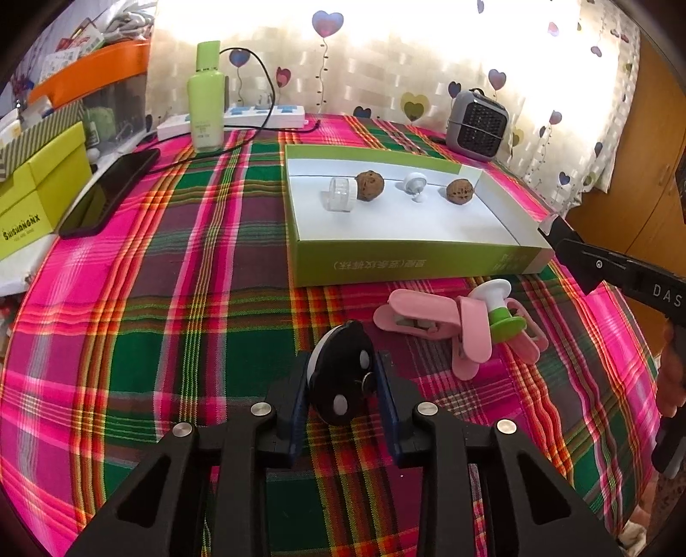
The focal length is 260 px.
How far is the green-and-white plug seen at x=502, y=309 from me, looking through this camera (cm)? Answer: 13.9 cm
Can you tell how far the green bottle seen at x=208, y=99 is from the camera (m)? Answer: 0.223 m
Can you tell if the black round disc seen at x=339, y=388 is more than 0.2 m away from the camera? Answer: No
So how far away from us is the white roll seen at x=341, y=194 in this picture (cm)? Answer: 19.4 cm
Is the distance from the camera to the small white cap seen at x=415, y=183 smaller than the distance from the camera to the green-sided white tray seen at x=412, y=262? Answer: No
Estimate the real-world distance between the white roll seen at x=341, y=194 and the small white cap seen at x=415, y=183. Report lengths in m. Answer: 0.093 m
